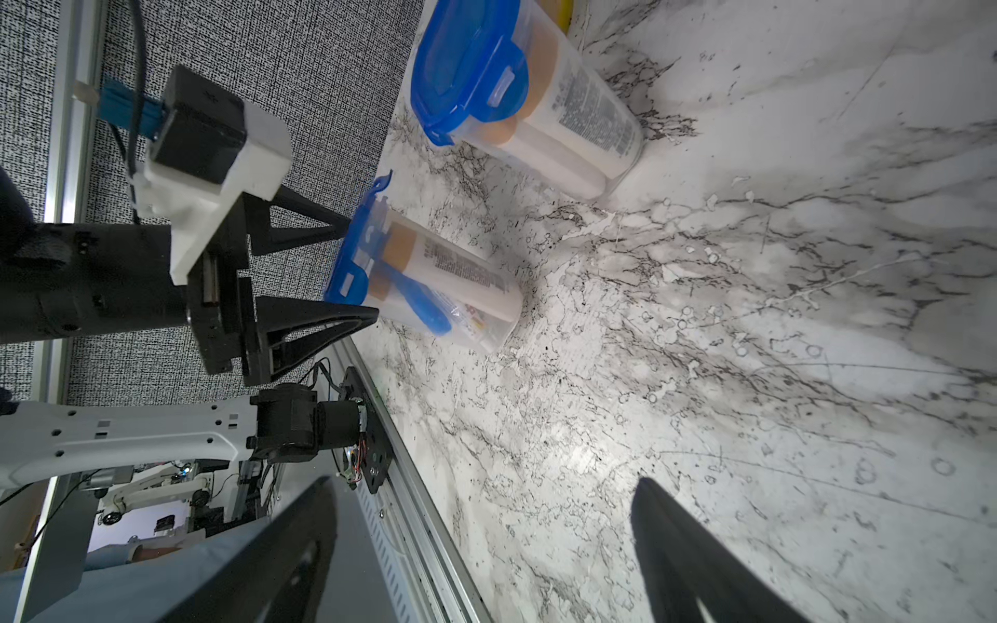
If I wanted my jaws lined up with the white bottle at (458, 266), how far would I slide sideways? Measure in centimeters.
Approximately 2 cm to the left.
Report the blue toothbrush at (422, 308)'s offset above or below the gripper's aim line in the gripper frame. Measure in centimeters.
The TCP, moving up or down in the tool frame to center on the blue toothbrush at (422, 308), needs to go 3 cm down.
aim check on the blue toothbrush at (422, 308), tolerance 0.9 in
No.
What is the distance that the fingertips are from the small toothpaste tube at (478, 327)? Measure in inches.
Roughly 8 in.
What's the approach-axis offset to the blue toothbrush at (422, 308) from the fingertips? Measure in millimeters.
166 mm or so.
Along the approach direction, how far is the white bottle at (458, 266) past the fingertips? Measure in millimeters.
I'd say 186 mm.
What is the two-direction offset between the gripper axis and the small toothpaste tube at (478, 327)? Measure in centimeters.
It's 1 cm to the left and 7 cm down.
